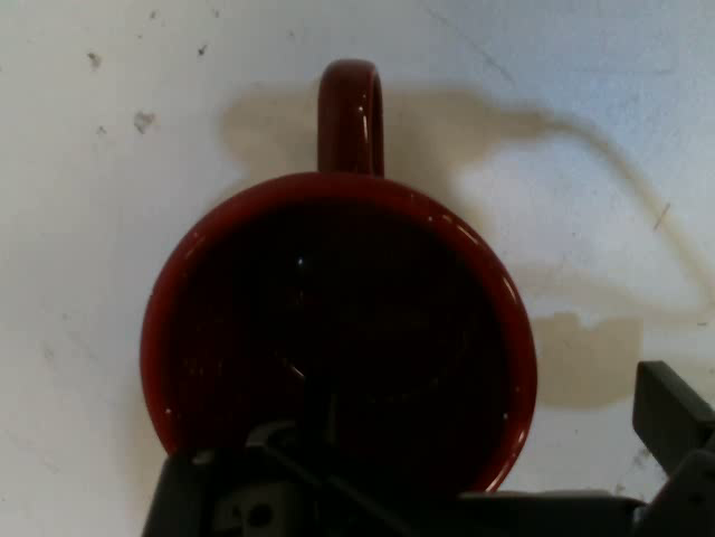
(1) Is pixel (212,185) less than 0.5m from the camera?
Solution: Yes.
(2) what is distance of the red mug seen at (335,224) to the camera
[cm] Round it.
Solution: 25cm.
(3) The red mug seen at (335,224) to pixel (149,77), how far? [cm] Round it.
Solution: 9cm.
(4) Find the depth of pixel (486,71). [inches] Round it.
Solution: 9in.
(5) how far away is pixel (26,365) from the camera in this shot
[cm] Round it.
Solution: 28cm.
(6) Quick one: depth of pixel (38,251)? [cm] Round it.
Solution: 27cm.
